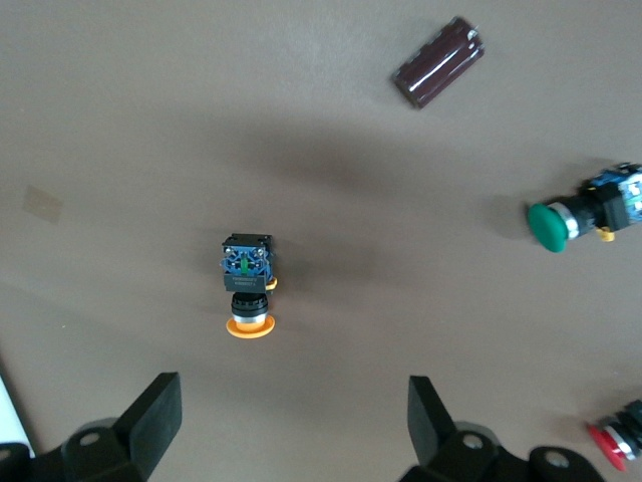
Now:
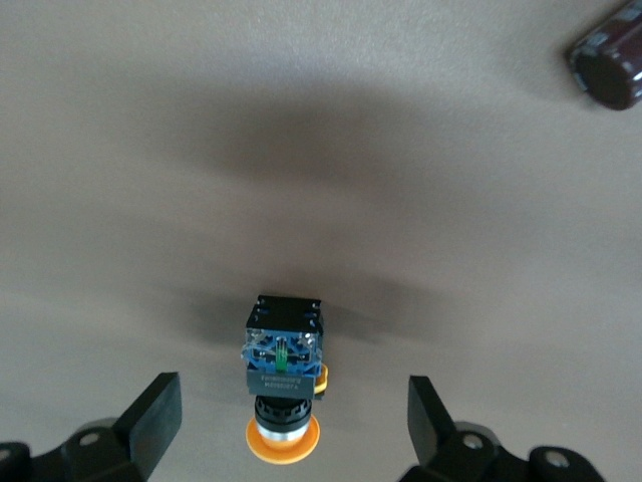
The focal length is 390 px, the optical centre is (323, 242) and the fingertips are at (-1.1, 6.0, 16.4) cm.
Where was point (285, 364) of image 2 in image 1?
[246, 269]
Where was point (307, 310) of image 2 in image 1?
[261, 239]
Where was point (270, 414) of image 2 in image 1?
[239, 304]
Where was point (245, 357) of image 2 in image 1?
[222, 266]
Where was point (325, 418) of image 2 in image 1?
[280, 320]
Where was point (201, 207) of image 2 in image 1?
[196, 178]
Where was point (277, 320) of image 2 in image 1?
[241, 242]
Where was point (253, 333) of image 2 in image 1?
[226, 250]
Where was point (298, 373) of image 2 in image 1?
[254, 274]
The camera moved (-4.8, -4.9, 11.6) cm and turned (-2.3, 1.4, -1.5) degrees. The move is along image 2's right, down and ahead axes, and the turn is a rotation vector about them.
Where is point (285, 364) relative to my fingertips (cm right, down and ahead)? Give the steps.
In image 1: (246, 269)
Lens distortion: small
Without the rotation = (246, 269) rotated by (2.3, -1.4, 1.5) degrees = (236, 251)
Parallax in y = 251 - 364 = -113 px
Pixels from centre = 251 - 242 = 9 px
Depth = (focal length · move down - pixels from centre · move ahead) / parallax = (390 · (-4.9) - 9 · 11.6) / (-113) = (-1911 - 104.4) / (-113) = -2015.4 / (-113) = 17.8 cm
Right of the camera = (x - centre x) · depth / focal length = (285 - 323) · 17.8 / 390 = -1.7 cm
Down from the camera = (y - centre y) · depth / focal length = (364 - 242) · 17.8 / 390 = 5.6 cm
Offset = (right, down, depth) - fingertips = (-1.7, 5.6, 17.8) - (-1.1, 6.0, 16.4) = (-0.6, -0.4, 1.4) cm
Between the fingers? maybe
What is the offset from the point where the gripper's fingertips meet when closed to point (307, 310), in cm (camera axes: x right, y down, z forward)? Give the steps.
In image 1: (261, 239)
Lens distortion: small
Without the rotation = (261, 239) rotated by (2.3, -1.4, 1.5) degrees = (251, 222)
Parallax in y = 222 - 310 = -88 px
Pixels from centre = 222 - 242 = -20 px
Depth = (focal length · move down - pixels from centre · move ahead) / parallax = (390 · (-4.9) - (-20) · 11.6) / (-88) = (-1911 - (-232)) / (-88) = -1679 / (-88) = 19.1 cm
Right of the camera = (x - centre x) · depth / focal length = (307 - 323) · 19.1 / 390 = -0.8 cm
Down from the camera = (y - centre y) · depth / focal length = (310 - 242) · 19.1 / 390 = 3.3 cm
Offset = (right, down, depth) - fingertips = (-0.8, 3.3, 19.1) - (-1.1, 6.0, 16.4) = (0.3, -2.7, 2.7) cm
Between the fingers? no
